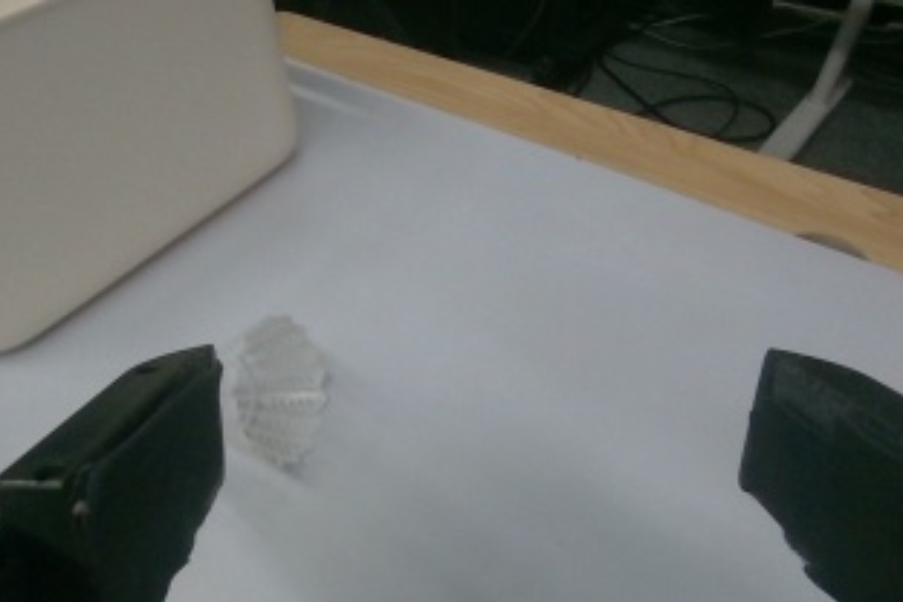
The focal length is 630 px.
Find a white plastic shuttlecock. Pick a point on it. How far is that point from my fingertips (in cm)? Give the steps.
Where the fingertips would meet: at (468, 383), depth ≈ 11.2 cm
White plastic shuttlecock: at (273, 392), depth ≈ 28.3 cm
Forward = object depth - fingertip depth = 28.3 - 11.2 = 17.1 cm
Right of the fingertips ≈ -7.4 cm
Down from the fingertips ≈ 1.4 cm
Distance = √(forward² + right² + down²) = √(17.1² + (-7.4)² + 1.4²) = 18.7 cm
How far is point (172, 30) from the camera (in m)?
0.303
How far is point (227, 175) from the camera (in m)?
0.375
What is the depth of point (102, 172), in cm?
30.9
